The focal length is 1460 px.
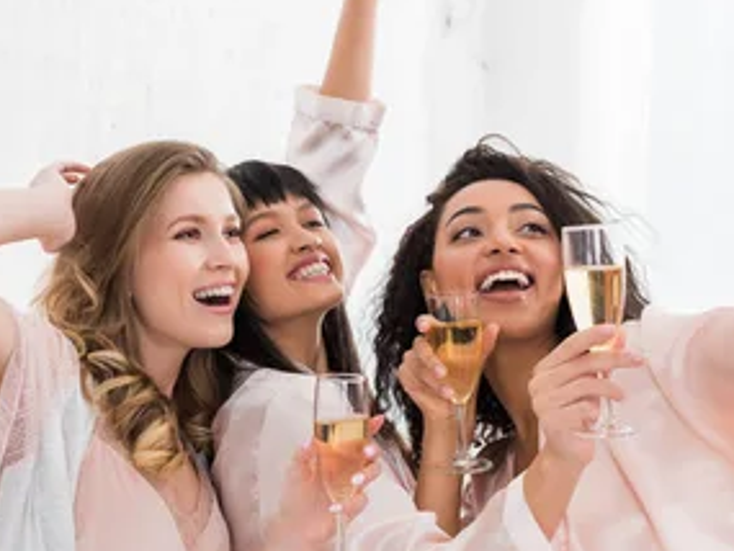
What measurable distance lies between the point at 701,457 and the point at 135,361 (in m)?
0.70

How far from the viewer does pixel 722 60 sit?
15.6ft

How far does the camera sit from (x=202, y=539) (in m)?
1.79

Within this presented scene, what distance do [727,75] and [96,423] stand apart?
3.47 meters

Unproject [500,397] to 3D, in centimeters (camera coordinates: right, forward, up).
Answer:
(18, 196, -16)

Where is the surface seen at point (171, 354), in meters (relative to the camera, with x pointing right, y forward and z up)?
(-0.25, 1.88, -0.10)

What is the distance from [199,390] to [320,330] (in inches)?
12.7

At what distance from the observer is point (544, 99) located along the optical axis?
5066 mm

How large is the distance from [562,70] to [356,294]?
1.28 meters

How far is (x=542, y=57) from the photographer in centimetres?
506

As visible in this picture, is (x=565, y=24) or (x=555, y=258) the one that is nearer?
(x=555, y=258)

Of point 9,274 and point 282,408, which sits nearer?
point 282,408

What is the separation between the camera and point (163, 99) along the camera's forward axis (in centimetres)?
315

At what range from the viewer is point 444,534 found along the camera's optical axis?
176 centimetres

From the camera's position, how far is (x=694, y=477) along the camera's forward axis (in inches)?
66.1

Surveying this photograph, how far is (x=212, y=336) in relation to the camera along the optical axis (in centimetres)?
181

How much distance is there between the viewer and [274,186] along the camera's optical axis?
2098mm

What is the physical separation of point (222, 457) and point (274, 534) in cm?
20

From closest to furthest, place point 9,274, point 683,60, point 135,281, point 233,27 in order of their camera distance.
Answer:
point 135,281, point 9,274, point 233,27, point 683,60

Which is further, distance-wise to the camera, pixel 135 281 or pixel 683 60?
pixel 683 60

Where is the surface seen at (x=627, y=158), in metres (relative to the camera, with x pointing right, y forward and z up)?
(0.87, 4.89, 0.39)

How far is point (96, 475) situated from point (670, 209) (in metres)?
3.43

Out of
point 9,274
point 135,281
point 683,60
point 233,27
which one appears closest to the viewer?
point 135,281
